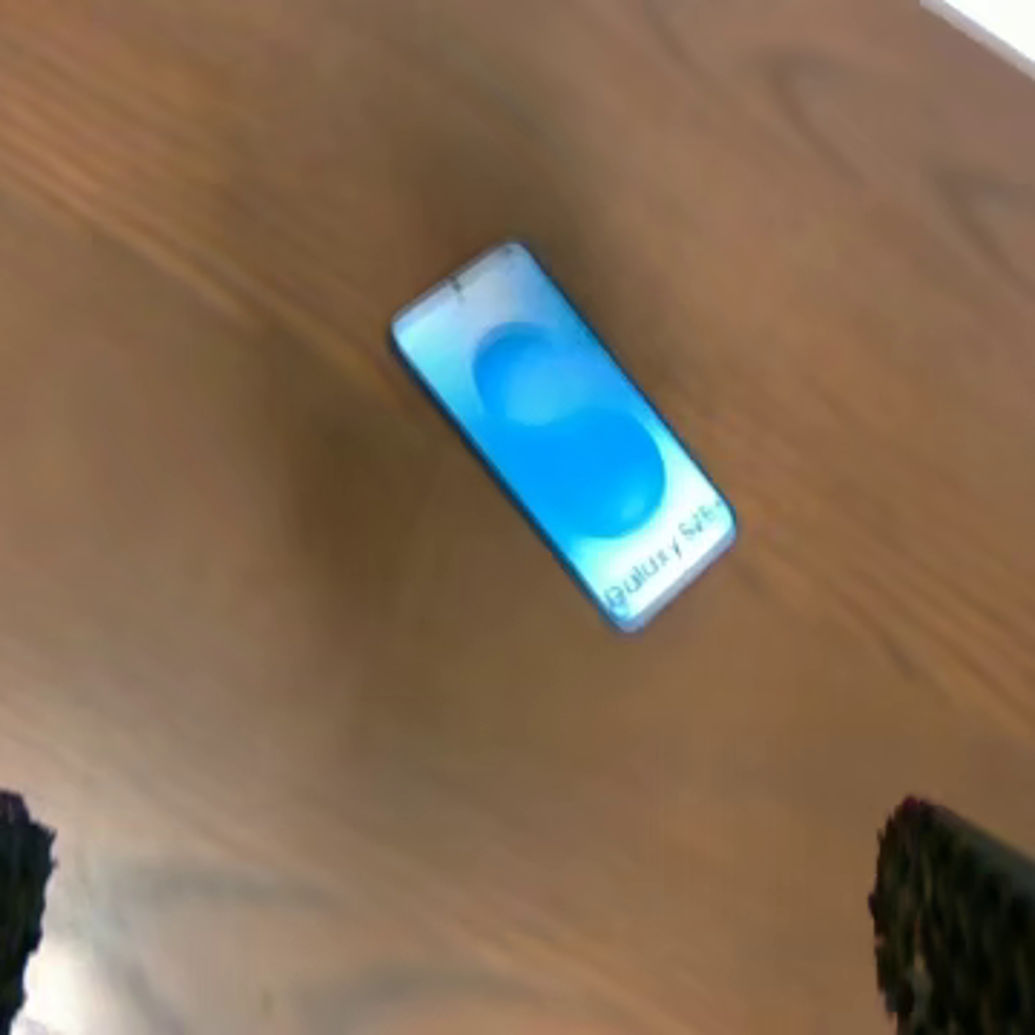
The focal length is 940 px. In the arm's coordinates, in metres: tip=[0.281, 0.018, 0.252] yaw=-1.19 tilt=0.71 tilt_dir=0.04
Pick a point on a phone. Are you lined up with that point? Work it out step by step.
Phone: at (579, 447)
Going straight down, the gripper lands at: (264, 750)
Gap right in the picture ≈ 0.120 m
Gap up in the picture ≈ 0.123 m
Picture right, in the arm's axes = (cos(yaw), sin(yaw)) = (cos(-1.19), sin(-1.19)) = (0.372, -0.928)
Picture up, in the arm's axes = (-sin(yaw), cos(yaw)) = (0.928, 0.372)
Move = gap right × picture right + gap up × picture up = 0.120 × (0.372, -0.928) + 0.123 × (0.928, 0.372) = (0.159, -0.066) m
New position = tip + move = (0.281, 0.018) + (0.159, -0.066) = (0.440, -0.048) m
Distance to move = √(0.159² + (-0.066)²) = 0.172 m
Lined up (within 0.02 m)? 0.172 ≥ 0.02, so no
